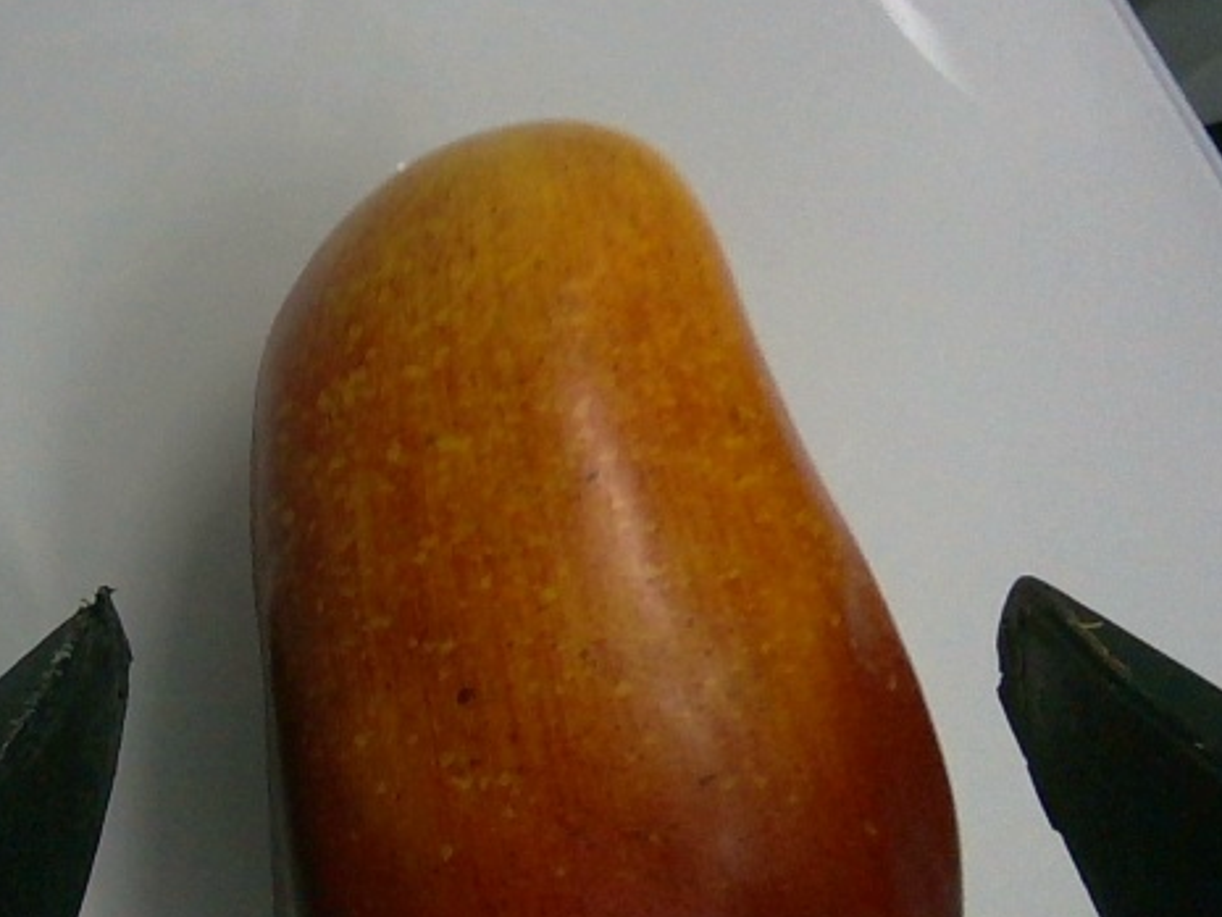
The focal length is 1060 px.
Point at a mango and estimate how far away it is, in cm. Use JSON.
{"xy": [584, 626], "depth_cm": 7.7}
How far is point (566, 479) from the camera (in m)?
0.081
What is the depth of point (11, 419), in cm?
13.2
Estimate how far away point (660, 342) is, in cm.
8.9
